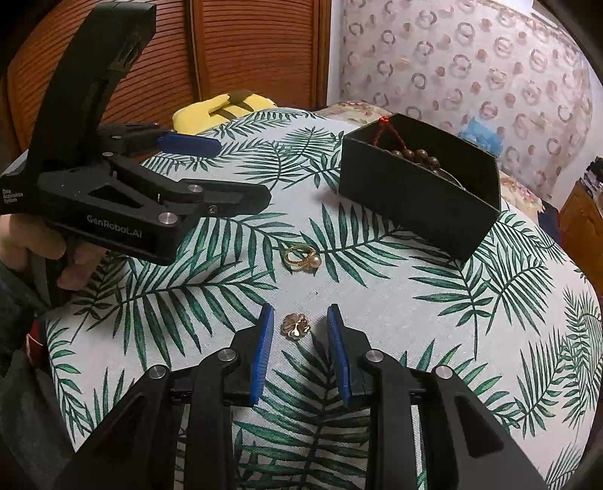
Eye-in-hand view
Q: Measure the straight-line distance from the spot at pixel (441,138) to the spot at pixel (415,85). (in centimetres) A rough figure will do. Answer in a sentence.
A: The spot at pixel (441,138) and the spot at pixel (415,85) are 191cm apart.
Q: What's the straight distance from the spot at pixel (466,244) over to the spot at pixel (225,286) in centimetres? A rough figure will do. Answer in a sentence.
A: The segment joining the spot at pixel (466,244) and the spot at pixel (225,286) has a length of 17cm.
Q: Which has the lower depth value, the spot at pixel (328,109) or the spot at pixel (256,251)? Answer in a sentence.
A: Of the spot at pixel (328,109) and the spot at pixel (256,251), the camera is closer to the spot at pixel (256,251).
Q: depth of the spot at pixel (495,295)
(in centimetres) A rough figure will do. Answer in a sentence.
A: In this image, the depth of the spot at pixel (495,295) is roughly 13cm.
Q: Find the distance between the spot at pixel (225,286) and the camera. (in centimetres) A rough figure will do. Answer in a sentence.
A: Relative to the camera, the spot at pixel (225,286) sits at a depth of 14cm.
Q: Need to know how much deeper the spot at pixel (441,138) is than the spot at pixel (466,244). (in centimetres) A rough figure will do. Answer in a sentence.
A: The depth offset of the spot at pixel (441,138) relative to the spot at pixel (466,244) is 6cm.
